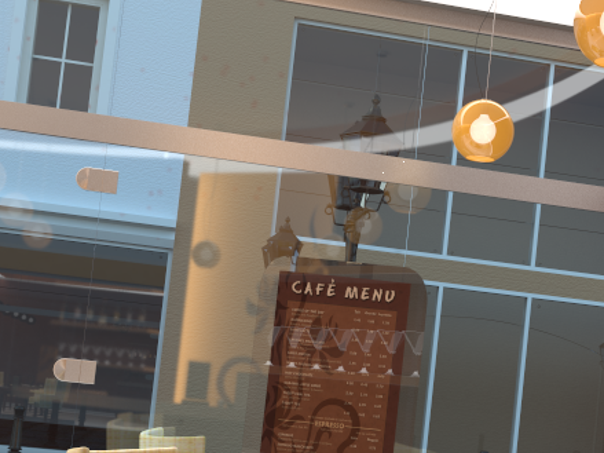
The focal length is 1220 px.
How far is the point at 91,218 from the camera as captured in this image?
6.52 metres

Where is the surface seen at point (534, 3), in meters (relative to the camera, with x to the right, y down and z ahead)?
(1.30, -1.24, 6.84)

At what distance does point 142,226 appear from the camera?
655 cm

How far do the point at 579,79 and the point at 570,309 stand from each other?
1306mm

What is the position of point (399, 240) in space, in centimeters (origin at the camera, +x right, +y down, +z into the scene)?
(54, 8, 669)

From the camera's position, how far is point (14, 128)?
6530 mm

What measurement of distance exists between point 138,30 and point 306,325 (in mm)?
5017

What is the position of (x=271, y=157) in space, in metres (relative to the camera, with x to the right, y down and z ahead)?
(-0.16, -0.36, 6.66)

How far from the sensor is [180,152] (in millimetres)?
6607

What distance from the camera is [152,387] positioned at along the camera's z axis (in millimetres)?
6449

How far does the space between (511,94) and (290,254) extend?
154 cm

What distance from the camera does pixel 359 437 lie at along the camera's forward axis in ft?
6.01

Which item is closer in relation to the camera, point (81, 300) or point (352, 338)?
point (352, 338)

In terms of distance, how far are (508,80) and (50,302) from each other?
2765 mm

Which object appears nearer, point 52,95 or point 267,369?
point 267,369

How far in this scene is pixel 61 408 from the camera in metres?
6.39

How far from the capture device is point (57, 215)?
6.51 metres

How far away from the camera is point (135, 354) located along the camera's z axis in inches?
254

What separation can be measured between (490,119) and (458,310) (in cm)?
137

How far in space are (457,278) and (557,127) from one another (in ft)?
3.42
